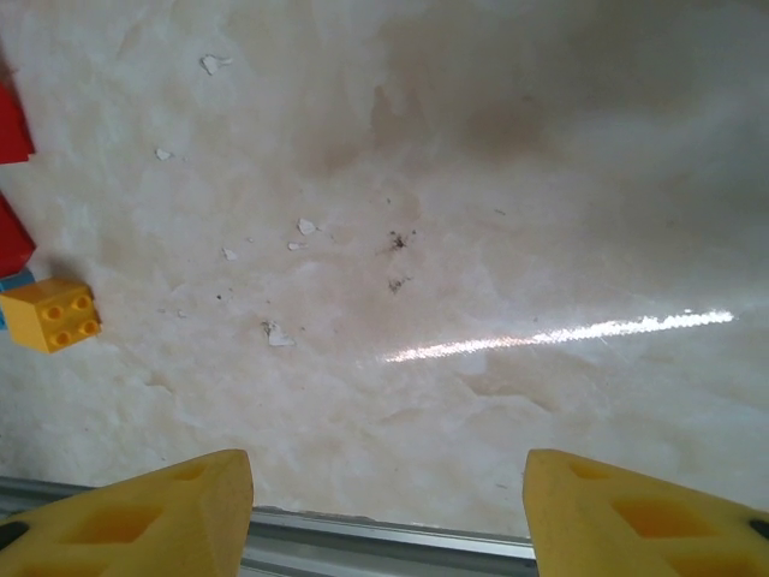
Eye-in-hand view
**Question:** Is the light blue lego at (x=19, y=279) more than 70 cm distant from the gripper fingertips along a straight line?
**Answer:** No

**Question:** Horizontally in the frame, is the red lego at (x=17, y=247) to the right or left of the hand?
**Answer:** Left

**Question:** Is a 28 cm forward movement of the gripper going to undershoot the square yellow brick at (x=49, y=313) with the fingertips?
**Answer:** No

**Question:** gripper needs to line up with the square yellow brick at (x=49, y=313) — move left or right?
**Answer:** Left

